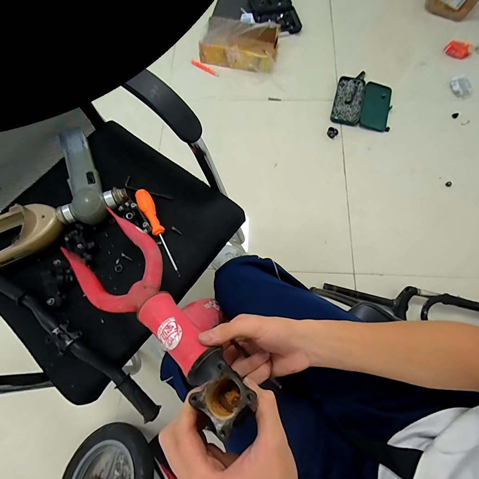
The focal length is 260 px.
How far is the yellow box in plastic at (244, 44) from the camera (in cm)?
123.6
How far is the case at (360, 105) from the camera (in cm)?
117.4
